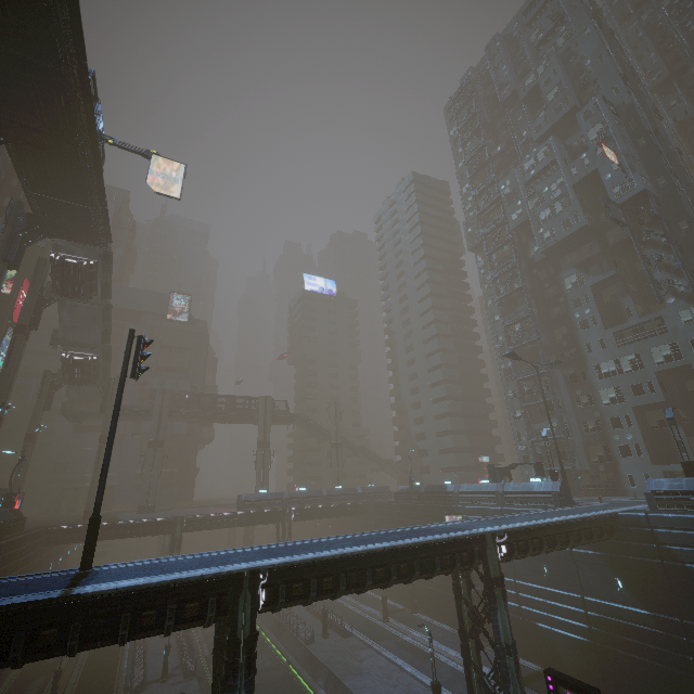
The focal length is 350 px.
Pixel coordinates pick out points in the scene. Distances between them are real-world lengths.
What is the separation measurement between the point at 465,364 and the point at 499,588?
5169 centimetres

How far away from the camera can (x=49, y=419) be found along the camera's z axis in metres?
68.2

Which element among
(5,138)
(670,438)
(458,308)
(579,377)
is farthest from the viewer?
(458,308)

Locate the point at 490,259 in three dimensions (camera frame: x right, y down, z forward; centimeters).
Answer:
(2244, -1363, 5419)

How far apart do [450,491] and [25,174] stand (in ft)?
162

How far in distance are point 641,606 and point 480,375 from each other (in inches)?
1826

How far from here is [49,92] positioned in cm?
2152

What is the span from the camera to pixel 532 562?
1197 inches

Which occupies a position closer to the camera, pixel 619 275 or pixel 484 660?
pixel 484 660

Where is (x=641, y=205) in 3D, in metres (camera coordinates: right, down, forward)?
(32.80, -15.76, 38.66)

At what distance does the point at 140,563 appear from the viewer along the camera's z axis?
14.5 meters

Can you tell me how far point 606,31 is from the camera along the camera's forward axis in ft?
168

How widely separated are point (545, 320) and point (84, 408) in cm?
6642

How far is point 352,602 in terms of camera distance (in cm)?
4641

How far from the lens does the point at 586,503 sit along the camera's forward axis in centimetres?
3127

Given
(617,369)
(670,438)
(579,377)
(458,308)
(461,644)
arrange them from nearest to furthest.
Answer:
(461,644) < (670,438) < (617,369) < (579,377) < (458,308)

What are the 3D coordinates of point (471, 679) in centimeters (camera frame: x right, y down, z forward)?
(686, 1836, 1917)

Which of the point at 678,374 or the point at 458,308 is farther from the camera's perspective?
the point at 458,308

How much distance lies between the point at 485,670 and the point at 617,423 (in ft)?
91.0

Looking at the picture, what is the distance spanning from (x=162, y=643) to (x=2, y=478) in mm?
48702

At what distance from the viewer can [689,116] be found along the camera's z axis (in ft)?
185

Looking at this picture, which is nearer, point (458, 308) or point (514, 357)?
point (514, 357)

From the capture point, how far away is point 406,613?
41.6 metres
